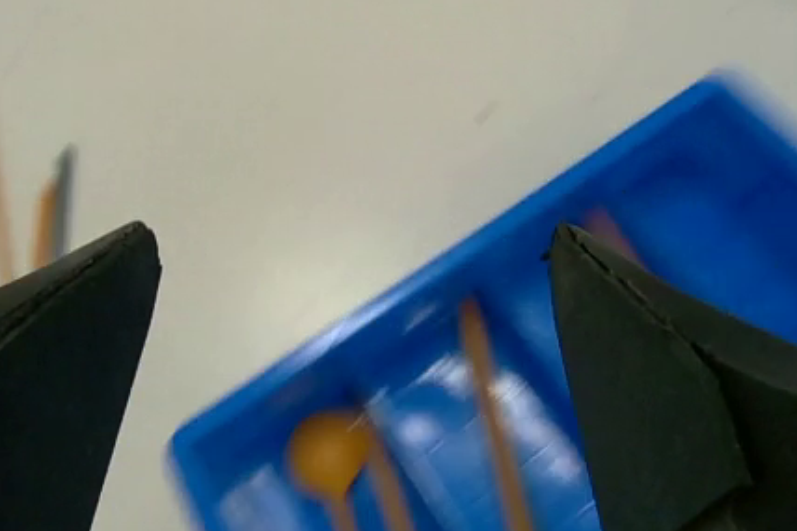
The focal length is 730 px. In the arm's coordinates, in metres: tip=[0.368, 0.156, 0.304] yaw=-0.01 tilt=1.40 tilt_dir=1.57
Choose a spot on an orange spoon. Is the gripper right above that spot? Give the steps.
Orange spoon: at (328, 451)
Where the gripper would land: (401, 446)
Error right in the picture ≈ -0.038 m
Error up in the picture ≈ -0.004 m
Picture right, in the arm's axes = (cos(yaw), sin(yaw)) = (cos(-0.01), sin(-0.01)) = (1.000, -0.010)
Picture up, in the arm's axes = (-sin(yaw), cos(yaw)) = (0.010, 1.000)
Move = error right × picture right + error up × picture up = -0.038 × (1.000, -0.010) + (-0.004) × (0.010, 1.000) = (-0.038, -0.004) m
New position = tip + move = (0.368, 0.156) + (-0.038, -0.004) = (0.330, 0.152) m
Length of the move = √((-0.038)² + (-0.004)²) = 0.038 m
Lined up (within 0.02 m)? 0.038 ≥ 0.02, so no
